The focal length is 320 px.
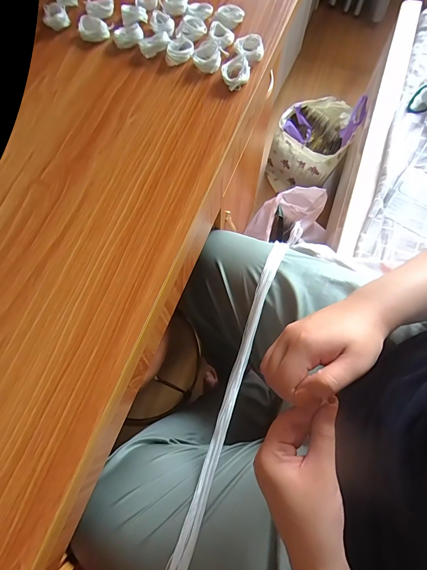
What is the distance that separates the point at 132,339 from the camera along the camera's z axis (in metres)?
0.236

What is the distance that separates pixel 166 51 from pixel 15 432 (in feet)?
1.208

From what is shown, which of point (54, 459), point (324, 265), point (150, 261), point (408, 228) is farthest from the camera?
point (408, 228)

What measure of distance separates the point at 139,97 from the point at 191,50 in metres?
0.076

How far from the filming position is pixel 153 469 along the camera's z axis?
0.424 meters

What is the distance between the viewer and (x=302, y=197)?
0.862m

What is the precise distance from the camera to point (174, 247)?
0.859 feet

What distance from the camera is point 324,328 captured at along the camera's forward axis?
0.909 ft

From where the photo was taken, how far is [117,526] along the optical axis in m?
0.372

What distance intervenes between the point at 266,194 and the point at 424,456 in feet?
3.671

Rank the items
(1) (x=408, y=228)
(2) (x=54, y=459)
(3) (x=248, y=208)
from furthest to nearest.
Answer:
(3) (x=248, y=208) > (1) (x=408, y=228) > (2) (x=54, y=459)

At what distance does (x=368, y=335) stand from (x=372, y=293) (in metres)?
0.062

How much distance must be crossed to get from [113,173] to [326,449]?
0.989ft

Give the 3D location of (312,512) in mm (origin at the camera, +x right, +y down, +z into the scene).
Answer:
(78, 179, 249)

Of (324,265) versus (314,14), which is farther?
(314,14)

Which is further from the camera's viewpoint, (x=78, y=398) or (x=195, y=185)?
(x=195, y=185)

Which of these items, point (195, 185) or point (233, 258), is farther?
point (233, 258)

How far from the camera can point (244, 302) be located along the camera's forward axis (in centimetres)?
48.3

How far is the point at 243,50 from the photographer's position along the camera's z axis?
323 millimetres

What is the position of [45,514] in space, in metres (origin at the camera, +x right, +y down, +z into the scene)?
(-0.105, 0.143, 0.198)

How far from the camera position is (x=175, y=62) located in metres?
0.328

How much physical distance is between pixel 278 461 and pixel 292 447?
2.0 cm

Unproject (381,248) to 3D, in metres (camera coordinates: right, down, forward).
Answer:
(0.333, -0.073, 0.630)
